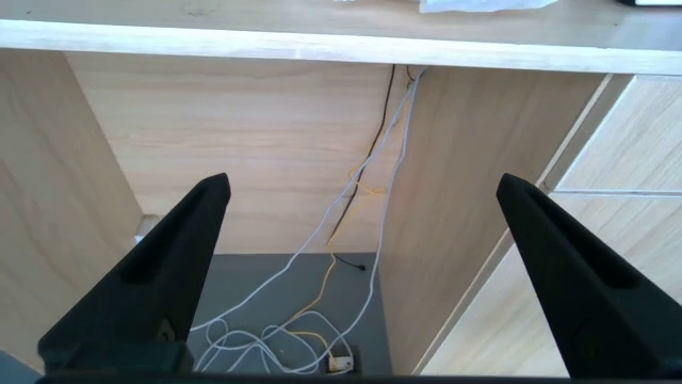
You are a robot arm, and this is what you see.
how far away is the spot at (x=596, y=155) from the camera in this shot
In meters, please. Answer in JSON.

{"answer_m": 0.362}

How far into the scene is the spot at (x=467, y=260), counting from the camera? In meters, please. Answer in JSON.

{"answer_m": 0.537}

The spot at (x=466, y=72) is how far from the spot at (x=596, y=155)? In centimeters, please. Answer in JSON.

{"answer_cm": 24.3}

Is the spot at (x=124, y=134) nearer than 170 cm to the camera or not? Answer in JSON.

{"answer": true}

